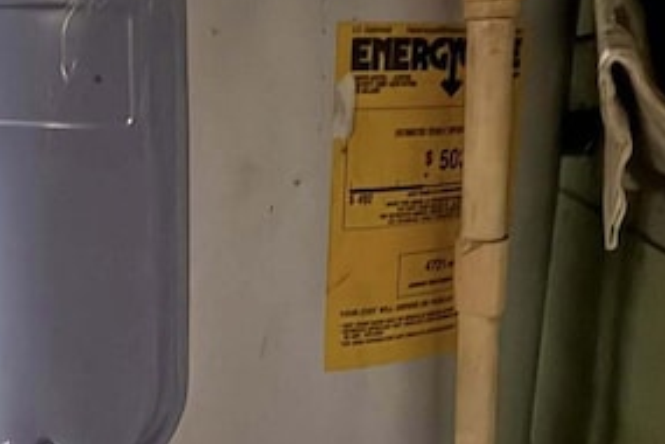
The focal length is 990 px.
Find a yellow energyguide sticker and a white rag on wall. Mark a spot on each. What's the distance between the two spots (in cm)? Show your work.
Yellow energyguide sticker: at (395, 190), depth ≈ 57.5 cm
White rag on wall: at (642, 96), depth ≈ 57.4 cm
Gap across the image ≈ 15.3 cm
Depth gap = 57.5 − 57.4 = 0.1 cm
Straight-line distance = √(gap across the image² + depth gap²) = √(15.3² + 0.1²) = 15.3 cm
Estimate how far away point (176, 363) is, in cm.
57.6
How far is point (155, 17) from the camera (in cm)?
53.3
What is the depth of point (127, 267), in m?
0.56
